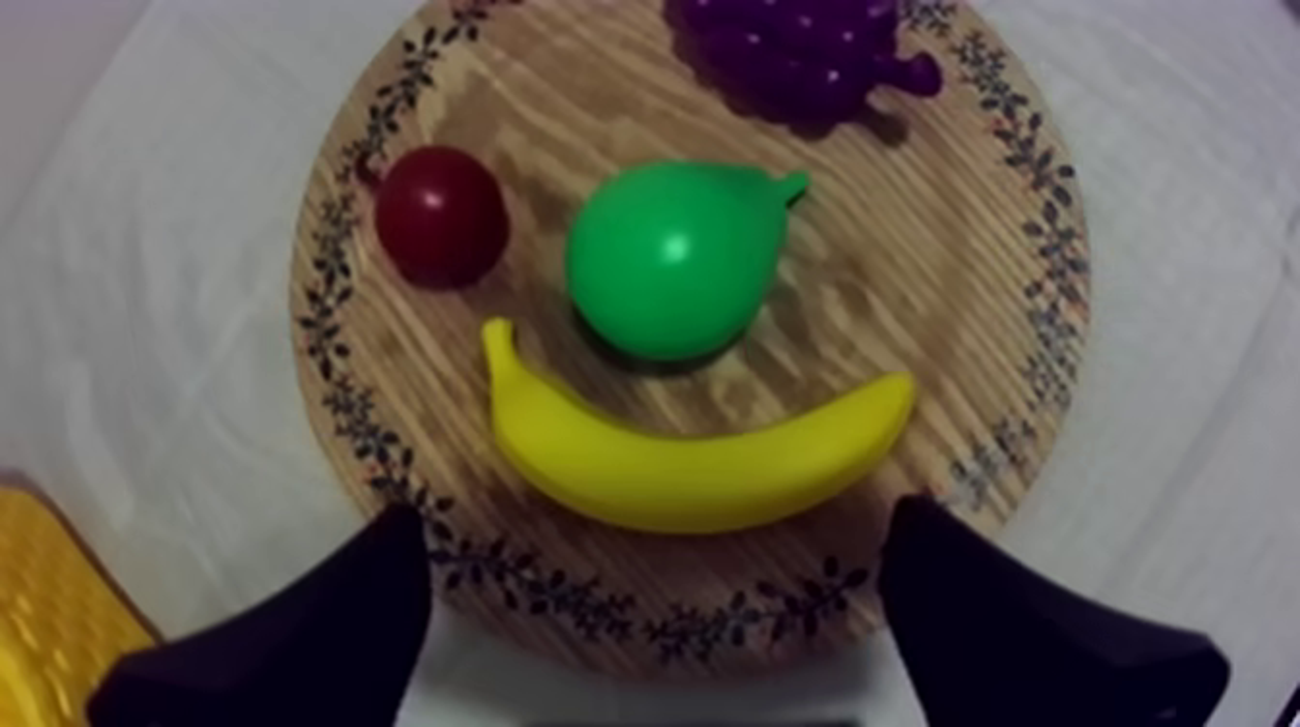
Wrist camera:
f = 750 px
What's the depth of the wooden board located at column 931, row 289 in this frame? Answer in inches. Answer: Around 10.7 in.
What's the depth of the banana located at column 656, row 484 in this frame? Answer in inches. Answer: Around 9.6 in.
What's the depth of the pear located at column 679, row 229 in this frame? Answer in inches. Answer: Around 8.8 in.
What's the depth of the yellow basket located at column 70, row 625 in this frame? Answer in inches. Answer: Around 9.7 in.
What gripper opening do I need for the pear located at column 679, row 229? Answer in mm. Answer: Around 68 mm, I'd say.
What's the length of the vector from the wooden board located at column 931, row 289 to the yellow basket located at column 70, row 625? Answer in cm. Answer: Straight line: 39.6 cm.
